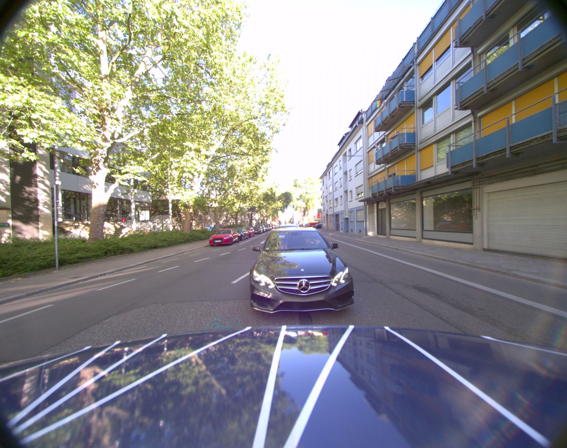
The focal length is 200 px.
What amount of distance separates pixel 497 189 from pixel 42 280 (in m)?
17.4

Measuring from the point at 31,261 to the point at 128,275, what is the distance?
302 cm

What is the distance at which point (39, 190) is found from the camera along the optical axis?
13.5 meters

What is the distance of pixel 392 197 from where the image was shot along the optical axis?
16.0 meters

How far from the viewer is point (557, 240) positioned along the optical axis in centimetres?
645

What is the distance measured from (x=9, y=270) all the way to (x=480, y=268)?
15.6m

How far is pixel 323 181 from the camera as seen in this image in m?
46.8

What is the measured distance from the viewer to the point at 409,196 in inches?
556

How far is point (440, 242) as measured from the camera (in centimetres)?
1132

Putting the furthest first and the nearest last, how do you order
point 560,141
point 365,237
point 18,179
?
point 365,237, point 18,179, point 560,141

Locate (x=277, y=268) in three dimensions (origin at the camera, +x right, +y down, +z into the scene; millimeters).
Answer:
(-128, 758, 3555)

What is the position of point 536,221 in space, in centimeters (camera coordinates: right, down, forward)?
(886, -15, 701)

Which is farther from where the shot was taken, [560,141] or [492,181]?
[492,181]

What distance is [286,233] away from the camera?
17.6 feet

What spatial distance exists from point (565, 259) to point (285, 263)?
9.21 meters

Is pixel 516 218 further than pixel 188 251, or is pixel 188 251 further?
pixel 188 251

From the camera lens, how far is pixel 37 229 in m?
13.4

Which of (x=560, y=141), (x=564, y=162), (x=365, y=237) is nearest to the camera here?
(x=560, y=141)

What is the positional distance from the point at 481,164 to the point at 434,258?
4000 millimetres

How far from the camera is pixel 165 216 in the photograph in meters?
40.8

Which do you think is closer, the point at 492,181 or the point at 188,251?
the point at 492,181

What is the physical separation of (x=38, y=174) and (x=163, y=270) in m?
14.0

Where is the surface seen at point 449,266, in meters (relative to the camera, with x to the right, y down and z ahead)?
(6.29, 1.54, 7.61)
